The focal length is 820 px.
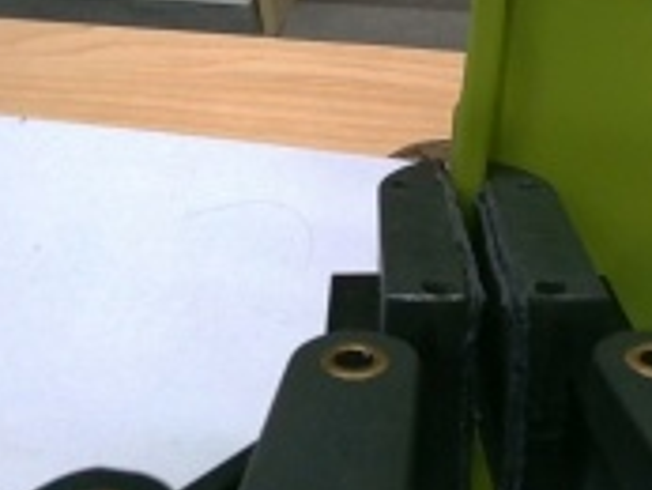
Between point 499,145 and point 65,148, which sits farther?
point 65,148

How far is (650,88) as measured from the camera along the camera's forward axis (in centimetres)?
10.4

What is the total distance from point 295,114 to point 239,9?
1.205m

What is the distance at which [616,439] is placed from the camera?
62mm

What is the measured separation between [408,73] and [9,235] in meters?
0.163

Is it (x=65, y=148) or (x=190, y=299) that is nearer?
(x=190, y=299)

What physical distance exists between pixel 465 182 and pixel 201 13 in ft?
4.764

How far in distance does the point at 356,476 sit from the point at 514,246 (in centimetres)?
3.4

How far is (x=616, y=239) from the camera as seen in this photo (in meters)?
0.114

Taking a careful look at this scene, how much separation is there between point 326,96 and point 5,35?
0.534ft

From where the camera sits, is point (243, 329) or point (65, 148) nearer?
point (243, 329)

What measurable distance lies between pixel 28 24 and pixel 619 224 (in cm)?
34.4

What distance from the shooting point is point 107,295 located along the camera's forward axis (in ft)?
0.758

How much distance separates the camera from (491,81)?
98 millimetres

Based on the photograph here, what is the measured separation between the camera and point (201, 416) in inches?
7.87

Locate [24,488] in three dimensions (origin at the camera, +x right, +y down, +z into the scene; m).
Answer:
(-0.066, 0.053, 0.192)

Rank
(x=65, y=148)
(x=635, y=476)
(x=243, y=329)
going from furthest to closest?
(x=65, y=148) → (x=243, y=329) → (x=635, y=476)

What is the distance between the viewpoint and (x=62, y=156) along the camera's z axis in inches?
10.98

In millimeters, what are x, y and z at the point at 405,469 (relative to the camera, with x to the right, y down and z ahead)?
(5, 15, 56)

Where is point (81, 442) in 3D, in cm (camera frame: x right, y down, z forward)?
(-5.6, 4.5, 19.9)

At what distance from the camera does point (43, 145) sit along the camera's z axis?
0.934ft

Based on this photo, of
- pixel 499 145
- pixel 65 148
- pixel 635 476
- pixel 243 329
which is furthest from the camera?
pixel 65 148

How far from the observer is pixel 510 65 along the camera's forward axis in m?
0.108
